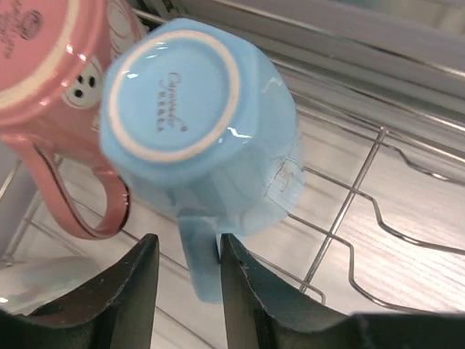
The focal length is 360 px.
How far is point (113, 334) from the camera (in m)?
0.065
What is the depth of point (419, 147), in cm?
22.5
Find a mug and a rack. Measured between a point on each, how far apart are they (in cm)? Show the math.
Mug: at (200, 135), depth: about 11.9 cm
Rack: at (445, 170), depth: about 21.9 cm
Offset across the image: about 15.3 cm
Depth offset = 21.9 - 11.9 = 10.0 cm
Straight-line distance = sqrt(offset across the image^2 + depth offset^2) = sqrt(15.3^2 + 10.0^2) = 18.3 cm
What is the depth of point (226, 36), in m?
0.122
